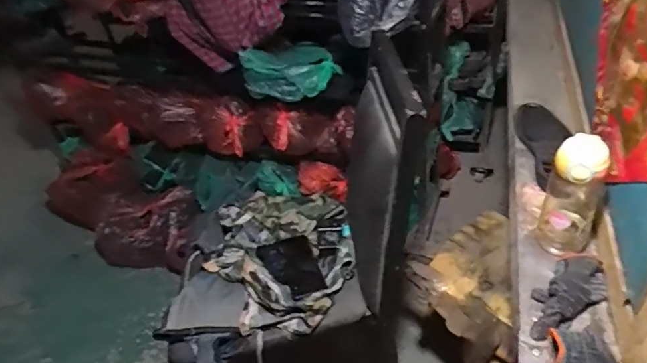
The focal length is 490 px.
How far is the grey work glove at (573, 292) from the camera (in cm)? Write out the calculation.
Endpoints: (529, 332), (605, 281)
Actual size ~ 12.7 cm
Size in pixels = sqrt((605 - 529)**2 + (332 - 281)**2) = 92 px
Distance = focal length * actual size / size in pixels = 490 * 12.7 / 92 = 67.6 cm
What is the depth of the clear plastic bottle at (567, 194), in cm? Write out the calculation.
Endpoints: (590, 133), (557, 255)
Actual size ~ 18.8 cm
Size in pixels = sqrt((590 - 557)**2 + (255 - 133)**2) = 126 px
Distance = focal length * actual size / size in pixels = 490 * 18.8 / 126 = 73.1 cm
